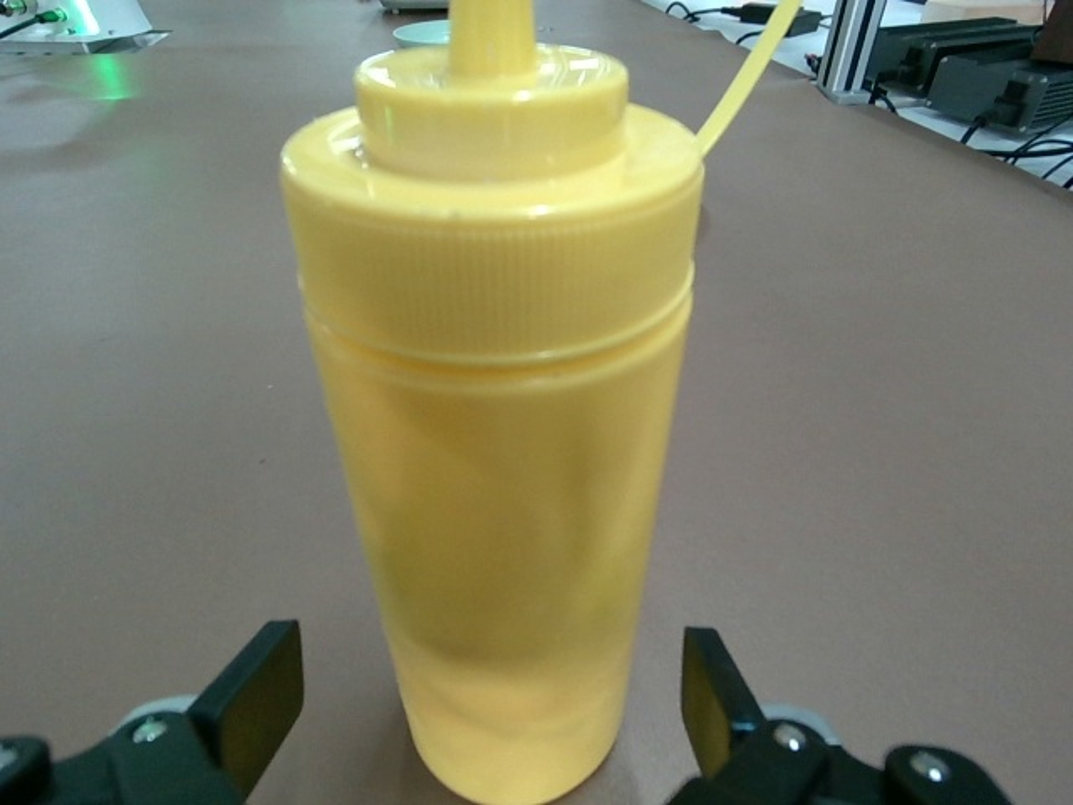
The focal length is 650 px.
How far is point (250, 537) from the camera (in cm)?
24.1
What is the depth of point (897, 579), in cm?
22.4
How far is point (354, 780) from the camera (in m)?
0.175
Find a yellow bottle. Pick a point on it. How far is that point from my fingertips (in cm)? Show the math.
Where the fingertips would meet: pixel (497, 641), depth: about 16.4 cm
Yellow bottle: pixel (493, 217), depth: about 7.2 cm
Forward = object depth - fingertip depth = 7.2 - 16.4 = -9.2 cm
Right of the fingertips: about 0.6 cm
Down from the fingertips: about -8.1 cm
Total distance = sqrt(forward^2 + right^2 + down^2) = sqrt((-9.2)^2 + 0.6^2 + (-8.1)^2) = 12.3 cm
